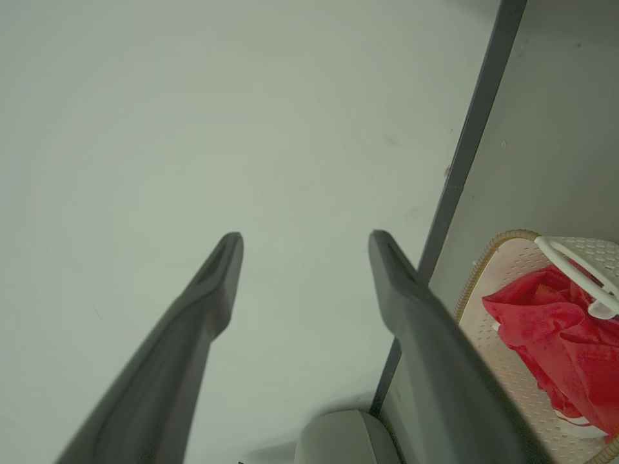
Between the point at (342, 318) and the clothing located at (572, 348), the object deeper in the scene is the point at (342, 318).
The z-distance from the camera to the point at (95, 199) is 51.5 cm.
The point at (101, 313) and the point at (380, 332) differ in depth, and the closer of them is the point at (101, 313).
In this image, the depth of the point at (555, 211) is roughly 49.9 cm.
